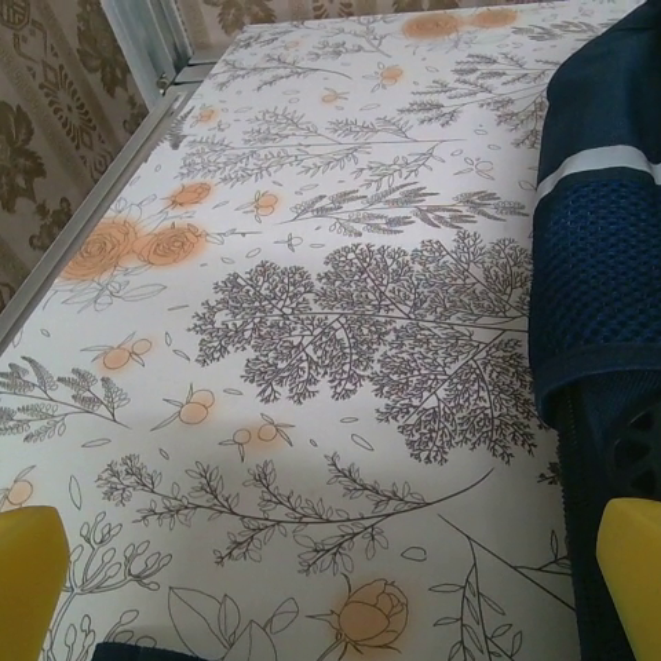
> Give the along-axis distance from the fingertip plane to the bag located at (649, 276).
6.1 cm
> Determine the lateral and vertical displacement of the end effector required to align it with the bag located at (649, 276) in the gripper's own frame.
right 8.3 cm; up 2.5 cm
